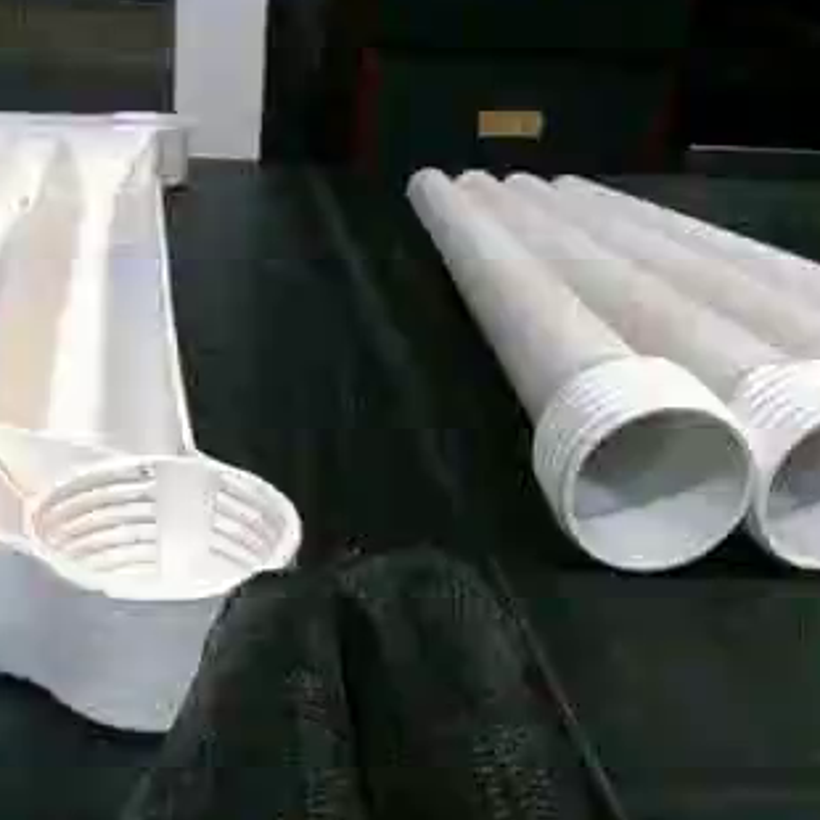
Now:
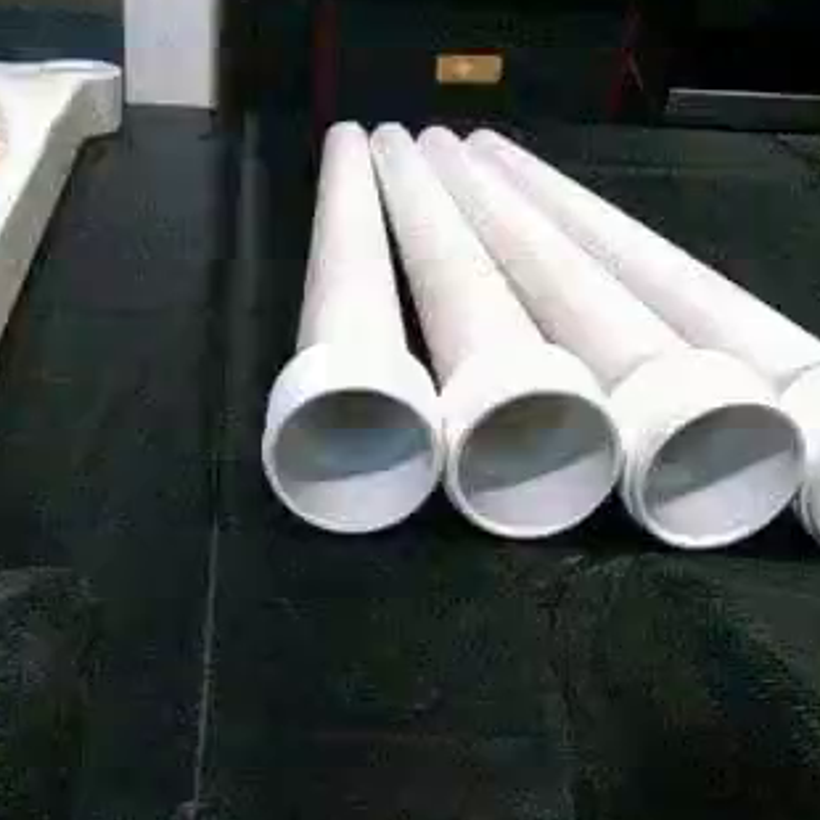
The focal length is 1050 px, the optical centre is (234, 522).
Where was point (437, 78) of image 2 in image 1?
[480, 132]
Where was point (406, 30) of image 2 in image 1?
[450, 86]
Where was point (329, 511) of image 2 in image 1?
[621, 550]
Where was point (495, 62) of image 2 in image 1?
[536, 117]
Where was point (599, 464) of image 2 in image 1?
out of view
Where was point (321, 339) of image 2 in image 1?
[585, 362]
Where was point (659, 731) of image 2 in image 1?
on the gripper
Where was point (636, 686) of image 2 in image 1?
on the gripper
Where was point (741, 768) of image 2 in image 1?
on the gripper
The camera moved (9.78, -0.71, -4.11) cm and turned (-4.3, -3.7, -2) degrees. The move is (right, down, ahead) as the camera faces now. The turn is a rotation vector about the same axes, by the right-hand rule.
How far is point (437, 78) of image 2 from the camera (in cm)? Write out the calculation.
Match in image 1: (480, 132)
Lens distortion: small
Corrected for the turn = (480, 132) rotated by (4.3, 3.7, 2) degrees = (578, 42)
Disparity in x = 578 - 437 = 141 px
Pixels from centre = 578 - 234 = 344 px
Depth = (focal length · move right - pixels from centre · move ahead) / disparity = (1050 · 9.78 - 344 · (-4.11)) / 141 = (10269 - (-1413.84)) / 141 = 11682.84 / 141 = 82.9 cm
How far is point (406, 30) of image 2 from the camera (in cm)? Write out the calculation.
Match in image 1: (450, 86)
Lens distortion: small
Corrected for the turn = (450, 86) rotated by (4.3, 3.7, 2) degrees = (548, -8)
Disparity in x = 548 - 406 = 142 px
Pixels from centre = 548 - 234 = 314 px
Depth = (focal length · move right - pixels from centre · move ahead) / disparity = (1050 · 9.78 - 314 · (-4.11)) / 142 = (10269 - (-1290.54)) / 142 = 11559.54 / 142 = 81.4 cm
